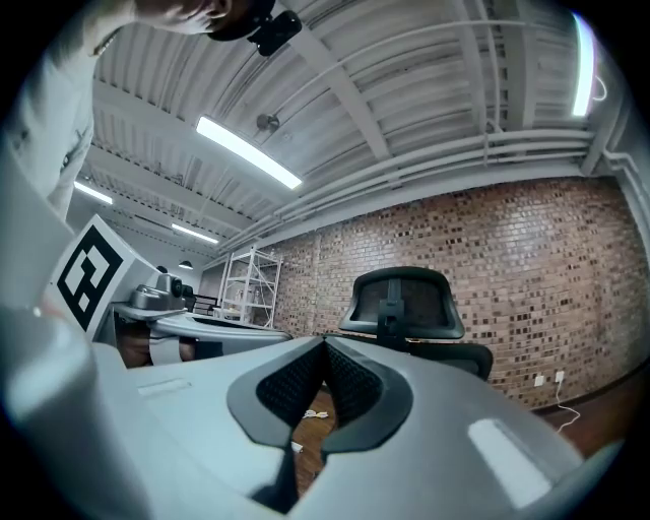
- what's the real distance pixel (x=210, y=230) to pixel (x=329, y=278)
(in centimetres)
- Roughly 442.9 centimetres
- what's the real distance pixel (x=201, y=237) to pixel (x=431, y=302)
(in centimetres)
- Roughly 483.1 centimetres
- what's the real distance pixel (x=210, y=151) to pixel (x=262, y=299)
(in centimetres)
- Roughly 257.9 centimetres
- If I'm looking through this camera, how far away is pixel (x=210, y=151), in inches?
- Roughly 55.7 inches
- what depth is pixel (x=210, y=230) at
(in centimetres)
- Roughly 411.1 centimetres
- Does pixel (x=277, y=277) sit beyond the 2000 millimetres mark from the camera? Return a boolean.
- True
